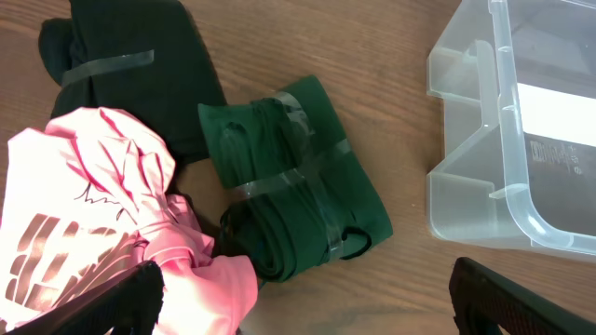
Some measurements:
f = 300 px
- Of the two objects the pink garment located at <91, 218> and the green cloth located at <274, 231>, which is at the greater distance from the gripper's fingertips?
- The pink garment.
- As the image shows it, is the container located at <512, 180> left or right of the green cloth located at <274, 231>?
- Right.
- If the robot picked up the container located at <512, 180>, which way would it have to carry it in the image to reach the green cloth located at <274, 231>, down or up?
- Down.
